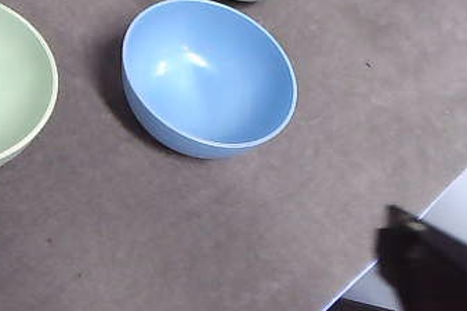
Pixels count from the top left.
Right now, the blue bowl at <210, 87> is thirty-nine centimetres from the gripper tips.
